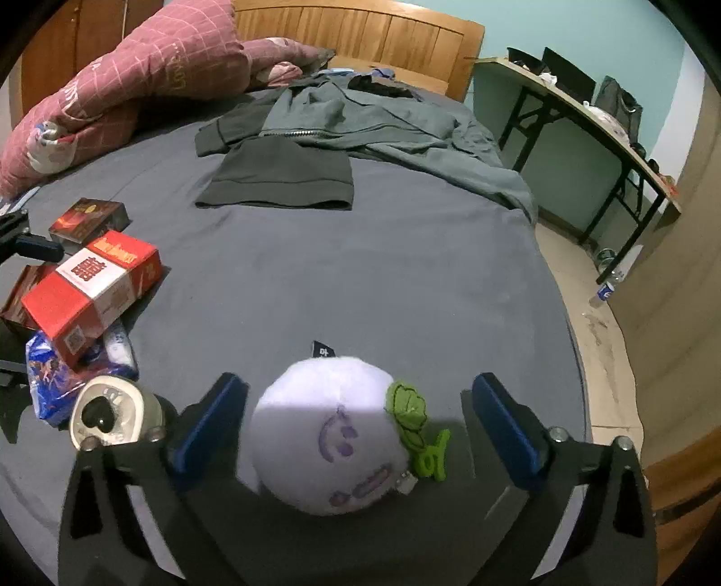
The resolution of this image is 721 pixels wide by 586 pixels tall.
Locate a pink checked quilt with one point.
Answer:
[134, 76]

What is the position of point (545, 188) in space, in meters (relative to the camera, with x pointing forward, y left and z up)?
(1.276, -1.118, 0.651)

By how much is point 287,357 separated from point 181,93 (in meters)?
0.497

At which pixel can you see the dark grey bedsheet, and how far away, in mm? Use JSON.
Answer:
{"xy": [360, 270], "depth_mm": 181}

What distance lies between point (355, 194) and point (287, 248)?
9.6 centimetres

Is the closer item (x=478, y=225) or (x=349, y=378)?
(x=349, y=378)

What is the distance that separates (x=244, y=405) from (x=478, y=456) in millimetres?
113

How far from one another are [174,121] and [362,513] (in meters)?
0.628

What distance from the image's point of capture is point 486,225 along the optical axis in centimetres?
25.8

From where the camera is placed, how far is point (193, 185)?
22.3cm

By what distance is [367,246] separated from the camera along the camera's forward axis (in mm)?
197

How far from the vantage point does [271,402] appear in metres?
0.092

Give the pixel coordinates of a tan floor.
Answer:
[599,325]

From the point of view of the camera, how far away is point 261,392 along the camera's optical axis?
118 millimetres

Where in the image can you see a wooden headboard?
[360,32]

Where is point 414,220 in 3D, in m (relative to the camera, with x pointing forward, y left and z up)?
(0.231, -0.050, 0.067)

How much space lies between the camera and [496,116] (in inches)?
42.57

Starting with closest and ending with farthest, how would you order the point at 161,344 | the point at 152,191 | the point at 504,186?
the point at 161,344 < the point at 152,191 < the point at 504,186

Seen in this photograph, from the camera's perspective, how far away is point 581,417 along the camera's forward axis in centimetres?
13.3

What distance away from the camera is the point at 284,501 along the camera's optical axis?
2.97 inches

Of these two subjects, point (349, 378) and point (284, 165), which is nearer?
point (349, 378)
